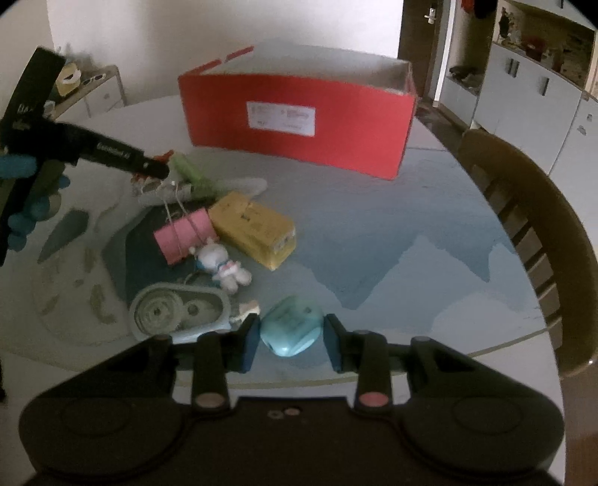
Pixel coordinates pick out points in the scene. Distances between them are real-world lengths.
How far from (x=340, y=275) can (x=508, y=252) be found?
0.192 m

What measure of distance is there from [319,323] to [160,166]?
0.202m

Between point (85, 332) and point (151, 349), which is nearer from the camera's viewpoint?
point (151, 349)

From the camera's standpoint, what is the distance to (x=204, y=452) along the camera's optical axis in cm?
4.0

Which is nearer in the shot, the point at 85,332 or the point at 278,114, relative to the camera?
the point at 85,332

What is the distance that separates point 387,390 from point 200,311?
0.464 ft

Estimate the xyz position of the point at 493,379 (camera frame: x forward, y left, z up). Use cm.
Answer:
(5.5, -5.4, -3.3)

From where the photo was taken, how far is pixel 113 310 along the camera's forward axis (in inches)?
7.65

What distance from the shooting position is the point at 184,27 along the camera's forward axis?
0.796 metres

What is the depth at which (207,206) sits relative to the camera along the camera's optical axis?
0.880 feet

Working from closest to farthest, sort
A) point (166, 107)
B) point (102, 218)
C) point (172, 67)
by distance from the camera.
point (102, 218) → point (166, 107) → point (172, 67)

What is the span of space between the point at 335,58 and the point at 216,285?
400 millimetres

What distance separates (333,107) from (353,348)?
0.236m

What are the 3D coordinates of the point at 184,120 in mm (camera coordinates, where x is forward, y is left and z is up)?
(416, 188, 234)

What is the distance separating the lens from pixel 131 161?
18.6 cm

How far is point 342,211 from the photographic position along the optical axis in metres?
0.262

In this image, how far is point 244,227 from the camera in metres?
0.208

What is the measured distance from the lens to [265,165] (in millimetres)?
314

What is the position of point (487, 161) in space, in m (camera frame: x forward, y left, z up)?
(0.379, -0.341, 0.165)

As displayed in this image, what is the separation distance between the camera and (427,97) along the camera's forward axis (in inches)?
94.92

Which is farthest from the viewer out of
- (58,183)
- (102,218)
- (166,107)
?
(166,107)

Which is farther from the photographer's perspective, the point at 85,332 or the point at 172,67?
the point at 172,67

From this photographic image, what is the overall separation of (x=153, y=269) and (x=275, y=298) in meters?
0.111
